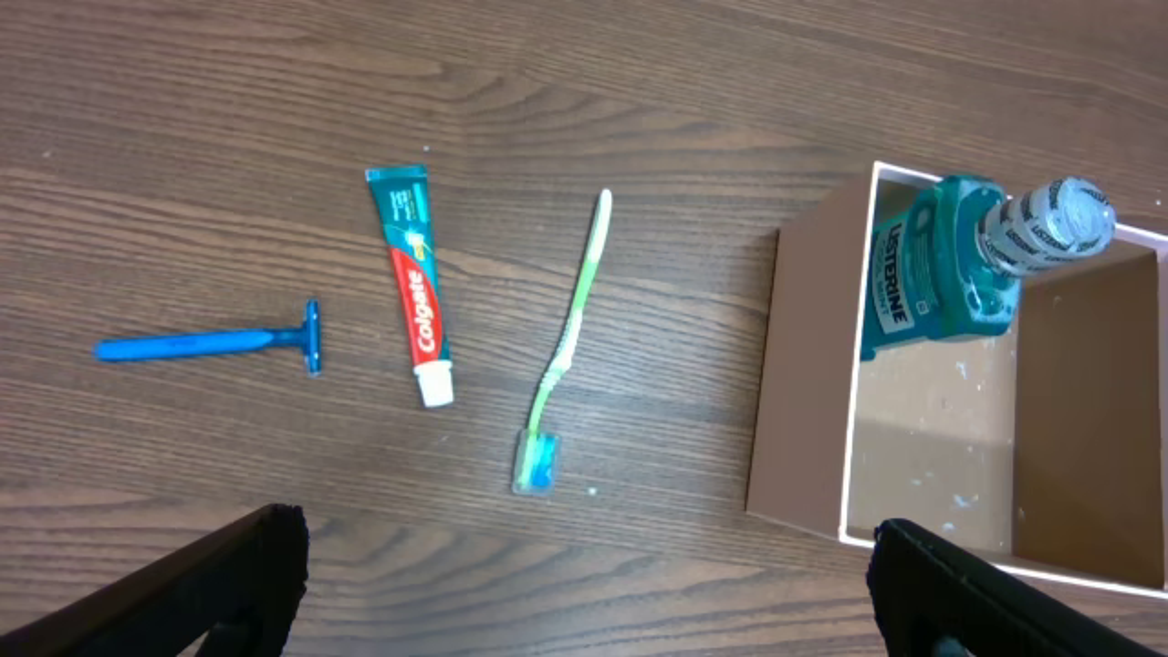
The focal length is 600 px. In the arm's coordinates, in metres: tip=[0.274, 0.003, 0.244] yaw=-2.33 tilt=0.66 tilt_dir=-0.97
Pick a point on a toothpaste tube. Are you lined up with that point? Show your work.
Toothpaste tube: at (395, 183)
Where the gripper would land, going straight down: (511, 471)
Gap right in the image ≈ -0.073 m
Gap up in the image ≈ 0.165 m
Image right, in the arm's axes = (cos(yaw), sin(yaw)) = (cos(-2.33), sin(-2.33)) = (-0.688, -0.725)
Image up, in the arm's axes = (-sin(yaw), cos(yaw)) = (0.725, -0.688)
Move = gap right × image right + gap up × image up = -0.073 × (-0.688, -0.725) + 0.165 × (0.725, -0.688) = (0.170, -0.061) m
Goal = tip + move = (0.274, 0.003) + (0.170, -0.061) = (0.444, -0.058) m
Distance to move = √(0.170² + (-0.061)²) = 0.181 m
Lined up (within 0.02 m)? 0.181 ≥ 0.02, so no
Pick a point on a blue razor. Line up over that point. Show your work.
Blue razor: at (188, 345)
Where the gripper would land, going straight down: (511, 471)
Gap right in the image ≈ -0.172 m
Gap up in the image ≈ 0.065 m
Image right, in the arm's axes = (cos(yaw), sin(yaw)) = (cos(-2.33), sin(-2.33)) = (-0.688, -0.725)
Image up, in the arm's axes = (-sin(yaw), cos(yaw)) = (0.725, -0.688)
Move = gap right × image right + gap up × image up = -0.172 × (-0.688, -0.725) + 0.065 × (0.725, -0.688) = (0.165, 0.080) m
Goal = tip + move = (0.274, 0.003) + (0.165, 0.080) = (0.439, 0.083) m
Distance to move = √(0.165² + 0.080²) = 0.183 m
Lined up already (within 0.02 m)? 0.183 ≥ 0.02, so no
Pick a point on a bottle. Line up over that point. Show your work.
Bottle: at (959, 249)
Where the gripper would land, going straight down: (511, 471)
Gap right in the image ≈ 0.186 m
Gap up in the image ≈ 0.101 m
Image right, in the arm's axes = (cos(yaw), sin(yaw)) = (cos(-2.33), sin(-2.33)) = (-0.688, -0.725)
Image up, in the arm's axes = (-sin(yaw), cos(yaw)) = (0.725, -0.688)
Move = gap right × image right + gap up × image up = 0.186 × (-0.688, -0.725) + 0.101 × (0.725, -0.688) = (-0.055, -0.204) m
Goal = tip + move = (0.274, 0.003) + (-0.055, -0.204) = (0.219, -0.201) m
Distance to move = √((-0.055)² + (-0.204)²) = 0.211 m
Lined up already (within 0.02 m)? 0.211 ≥ 0.02, so no
